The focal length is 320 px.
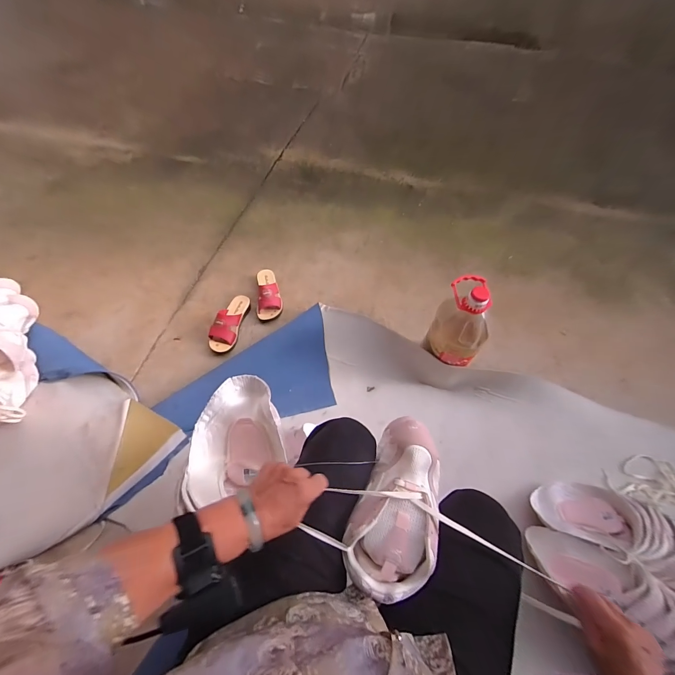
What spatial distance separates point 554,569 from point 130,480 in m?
1.02

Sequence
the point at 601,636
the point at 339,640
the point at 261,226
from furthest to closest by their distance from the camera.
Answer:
the point at 261,226
the point at 601,636
the point at 339,640

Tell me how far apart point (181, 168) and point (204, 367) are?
1281 millimetres

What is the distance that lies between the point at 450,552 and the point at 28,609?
0.44m

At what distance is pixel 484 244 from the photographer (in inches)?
59.66

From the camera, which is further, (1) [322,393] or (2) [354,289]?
(2) [354,289]

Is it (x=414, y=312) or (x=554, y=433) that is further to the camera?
(x=414, y=312)

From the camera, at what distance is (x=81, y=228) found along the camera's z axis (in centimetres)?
149.8

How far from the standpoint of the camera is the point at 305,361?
3.286 ft

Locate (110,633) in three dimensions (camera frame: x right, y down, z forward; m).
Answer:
(-0.176, 0.230, 0.250)

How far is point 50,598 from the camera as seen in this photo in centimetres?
23.5

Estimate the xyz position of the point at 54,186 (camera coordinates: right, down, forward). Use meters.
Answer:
(-1.414, -0.757, 1.609)

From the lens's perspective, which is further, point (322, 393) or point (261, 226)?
point (261, 226)

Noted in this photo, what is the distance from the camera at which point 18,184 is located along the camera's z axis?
1582 millimetres

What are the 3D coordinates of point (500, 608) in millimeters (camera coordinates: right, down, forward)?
(214, 355, 421)

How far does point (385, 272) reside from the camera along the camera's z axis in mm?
1304

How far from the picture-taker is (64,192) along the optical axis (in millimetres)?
1603

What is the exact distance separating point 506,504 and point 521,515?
0.125 feet

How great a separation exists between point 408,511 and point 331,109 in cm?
243.8

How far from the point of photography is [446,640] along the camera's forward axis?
0.38m

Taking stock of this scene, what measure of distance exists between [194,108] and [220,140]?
60.0 centimetres

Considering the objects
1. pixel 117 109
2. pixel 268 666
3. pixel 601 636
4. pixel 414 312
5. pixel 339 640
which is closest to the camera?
pixel 268 666

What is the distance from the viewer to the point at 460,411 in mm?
1000
